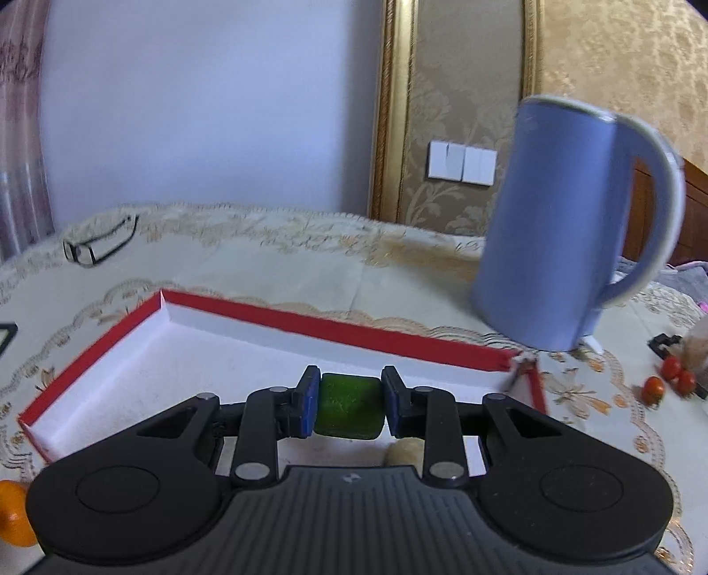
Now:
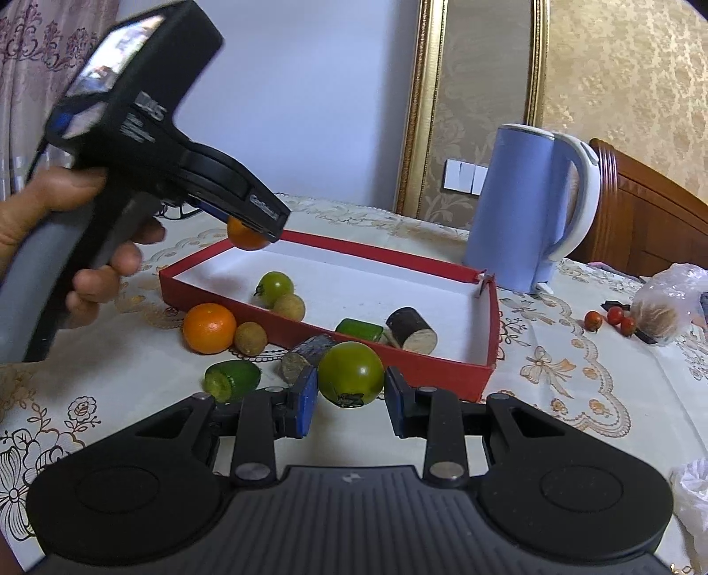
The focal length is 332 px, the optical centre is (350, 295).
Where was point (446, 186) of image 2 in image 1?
[431, 174]
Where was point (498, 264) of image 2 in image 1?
[528, 310]
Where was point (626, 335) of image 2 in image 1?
[684, 394]
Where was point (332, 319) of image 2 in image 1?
hidden
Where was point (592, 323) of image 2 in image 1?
[652, 396]
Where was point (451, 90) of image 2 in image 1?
[430, 57]
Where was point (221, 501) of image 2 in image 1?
on the gripper
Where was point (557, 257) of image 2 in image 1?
[615, 304]
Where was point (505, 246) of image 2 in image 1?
[541, 289]
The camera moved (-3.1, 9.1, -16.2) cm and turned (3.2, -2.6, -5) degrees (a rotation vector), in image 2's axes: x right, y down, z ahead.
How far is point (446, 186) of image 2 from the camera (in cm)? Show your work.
Match in image 1: (431, 174)
Lens distortion: too large to triangulate
Depth ≈ 90.8 cm
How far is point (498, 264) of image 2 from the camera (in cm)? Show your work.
Match in image 1: (528, 310)
Lens distortion: too large to triangulate
Depth ≈ 42.6 cm
